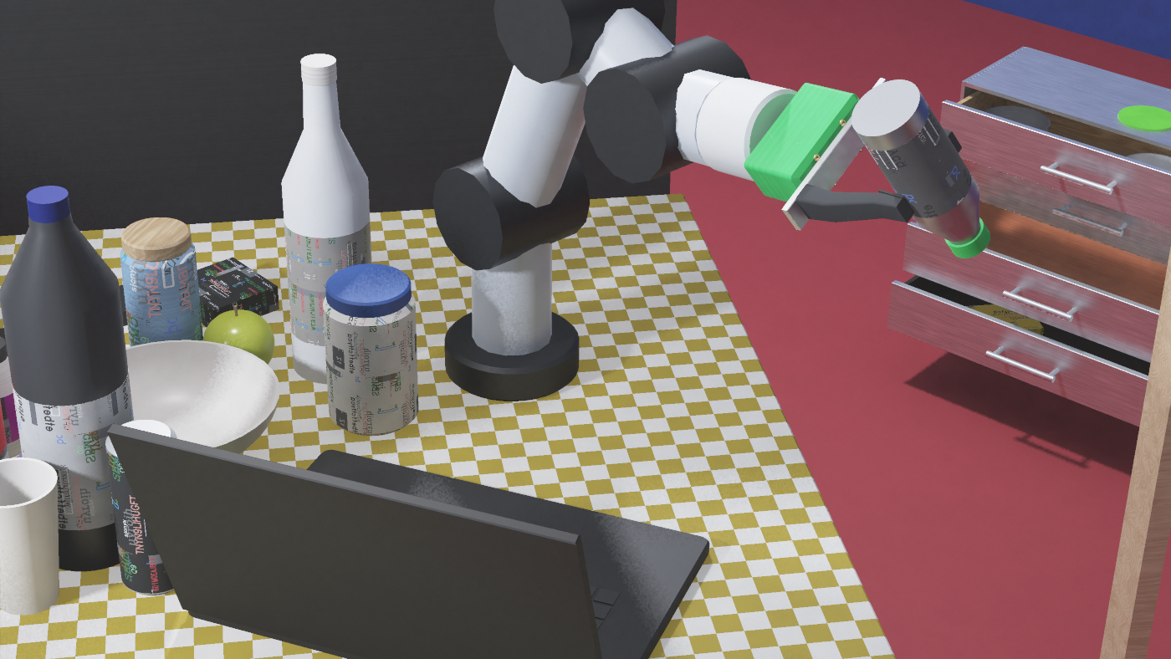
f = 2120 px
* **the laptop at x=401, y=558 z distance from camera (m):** 1.45
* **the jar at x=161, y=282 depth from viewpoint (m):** 1.86
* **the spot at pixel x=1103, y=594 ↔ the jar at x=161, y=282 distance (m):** 1.74
